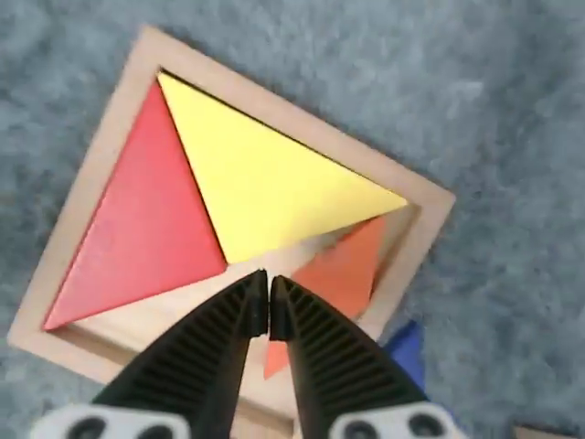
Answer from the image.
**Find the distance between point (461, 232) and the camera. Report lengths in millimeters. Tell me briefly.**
In camera coordinates, point (461, 232) has a depth of 163 millimeters.

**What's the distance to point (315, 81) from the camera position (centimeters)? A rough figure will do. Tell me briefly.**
Point (315, 81) has a depth from the camera of 15 centimeters.

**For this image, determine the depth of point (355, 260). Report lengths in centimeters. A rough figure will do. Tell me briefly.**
From where the picture was taken, point (355, 260) is about 15 centimeters away.

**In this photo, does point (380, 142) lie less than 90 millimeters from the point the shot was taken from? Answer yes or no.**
no

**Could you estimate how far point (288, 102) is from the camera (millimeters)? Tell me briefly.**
Point (288, 102) sits 143 millimeters from the camera.

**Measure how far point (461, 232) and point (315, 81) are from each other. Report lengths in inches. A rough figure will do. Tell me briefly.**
A string stretched from point (461, 232) to point (315, 81) would measure 3 inches.

